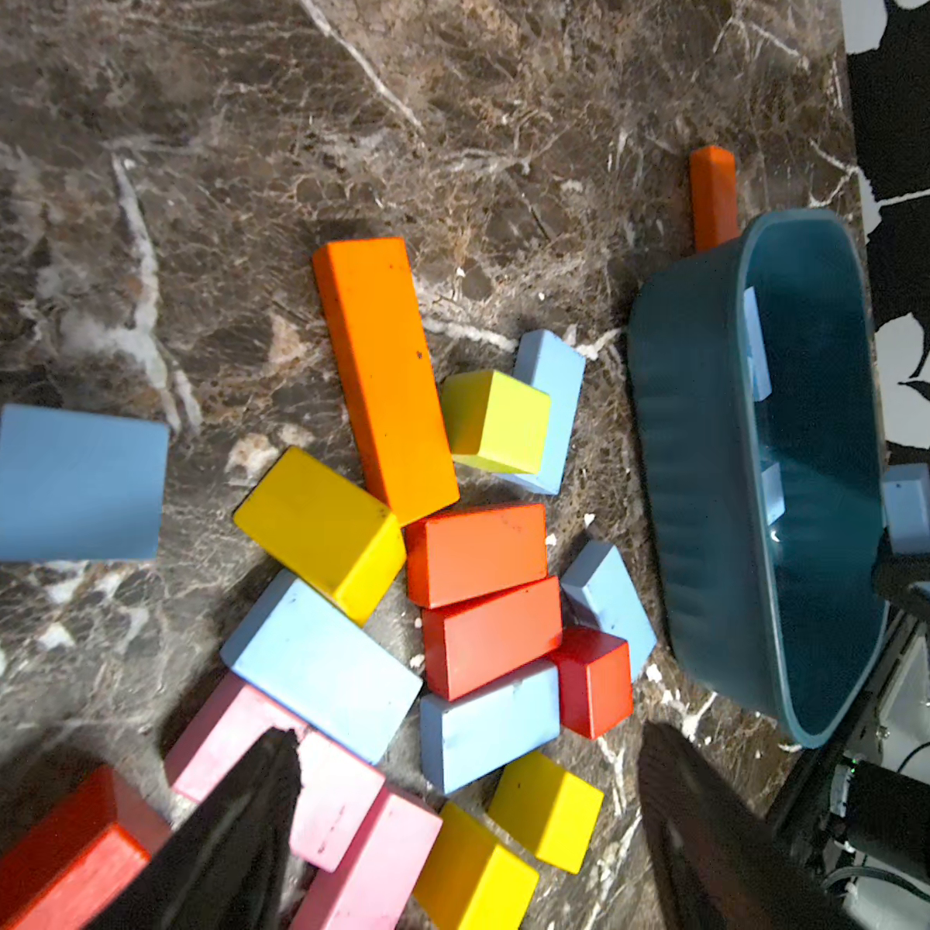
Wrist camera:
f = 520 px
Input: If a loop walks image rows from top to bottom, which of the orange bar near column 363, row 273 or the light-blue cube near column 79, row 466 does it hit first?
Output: The orange bar.
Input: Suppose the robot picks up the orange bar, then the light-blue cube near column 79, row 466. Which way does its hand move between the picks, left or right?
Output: Left.
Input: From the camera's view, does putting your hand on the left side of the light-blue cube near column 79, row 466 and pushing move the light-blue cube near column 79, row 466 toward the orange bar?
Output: Yes.
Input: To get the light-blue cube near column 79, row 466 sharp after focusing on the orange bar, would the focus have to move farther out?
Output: No.
